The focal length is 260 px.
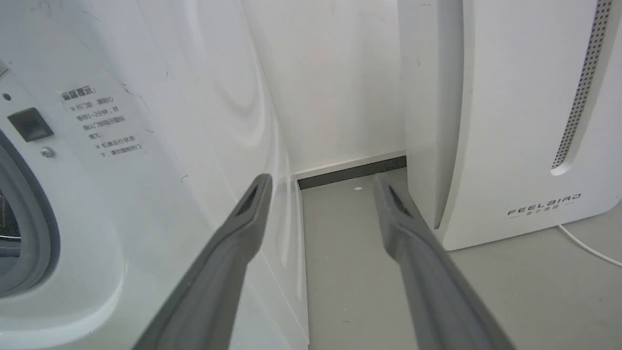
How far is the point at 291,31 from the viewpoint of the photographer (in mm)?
593

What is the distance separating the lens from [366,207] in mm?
706

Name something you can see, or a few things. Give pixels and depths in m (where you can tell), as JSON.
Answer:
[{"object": "white cable", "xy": [614, 262]}, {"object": "white washing machine", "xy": [142, 139], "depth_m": 0.171}, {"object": "white slanted appliance", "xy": [534, 112], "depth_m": 0.343}]

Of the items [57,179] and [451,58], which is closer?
[57,179]

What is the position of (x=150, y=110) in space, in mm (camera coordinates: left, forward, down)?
(102, 164, -41)

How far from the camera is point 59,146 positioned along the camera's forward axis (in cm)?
19.1

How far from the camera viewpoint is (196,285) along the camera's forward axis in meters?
0.064

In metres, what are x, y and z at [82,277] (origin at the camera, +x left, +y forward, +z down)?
(0.246, 0.278, 0.111)

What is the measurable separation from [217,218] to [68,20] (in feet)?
0.515

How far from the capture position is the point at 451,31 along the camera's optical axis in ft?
1.046

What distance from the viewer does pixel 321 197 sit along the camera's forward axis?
78.2 centimetres

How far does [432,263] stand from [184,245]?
21.5cm

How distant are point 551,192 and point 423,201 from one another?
0.224 m

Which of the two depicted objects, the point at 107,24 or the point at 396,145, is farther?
the point at 396,145

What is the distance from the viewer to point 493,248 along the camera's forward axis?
1.717 feet

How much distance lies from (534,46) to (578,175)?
0.922ft

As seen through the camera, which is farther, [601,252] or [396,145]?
[396,145]

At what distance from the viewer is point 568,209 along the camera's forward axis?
476 mm
